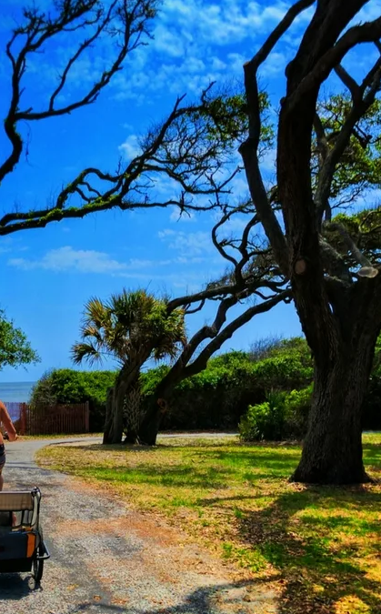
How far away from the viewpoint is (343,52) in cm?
899

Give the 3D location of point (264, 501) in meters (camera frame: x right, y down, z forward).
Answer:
(1.01, 2.69, 9.04)

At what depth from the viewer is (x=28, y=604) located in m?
4.86

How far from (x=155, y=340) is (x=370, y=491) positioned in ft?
37.8

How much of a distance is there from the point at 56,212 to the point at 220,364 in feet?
42.8

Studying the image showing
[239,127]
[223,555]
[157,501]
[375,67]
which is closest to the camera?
[223,555]

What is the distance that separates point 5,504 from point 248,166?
25.1 feet

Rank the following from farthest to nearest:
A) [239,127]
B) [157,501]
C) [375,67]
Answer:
[239,127] > [375,67] > [157,501]

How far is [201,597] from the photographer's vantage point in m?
5.09

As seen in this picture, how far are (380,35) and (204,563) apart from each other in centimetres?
733

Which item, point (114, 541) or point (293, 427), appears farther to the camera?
point (293, 427)

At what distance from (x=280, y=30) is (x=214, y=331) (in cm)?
1037

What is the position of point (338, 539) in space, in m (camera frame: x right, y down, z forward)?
(1.55, 2.44, 6.89)

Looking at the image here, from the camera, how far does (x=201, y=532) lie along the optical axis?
24.1 ft

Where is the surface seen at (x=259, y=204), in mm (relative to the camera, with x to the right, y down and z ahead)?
(1127, -1677, 10965)

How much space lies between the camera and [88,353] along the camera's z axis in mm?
21173

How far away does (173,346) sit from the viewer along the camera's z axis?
67.9 ft

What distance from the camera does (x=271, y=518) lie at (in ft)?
26.3

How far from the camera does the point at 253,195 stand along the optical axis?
11.1 meters

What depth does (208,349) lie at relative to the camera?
65.3 feet

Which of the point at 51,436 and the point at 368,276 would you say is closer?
the point at 368,276

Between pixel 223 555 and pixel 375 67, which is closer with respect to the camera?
pixel 223 555

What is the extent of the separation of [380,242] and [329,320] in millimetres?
9067
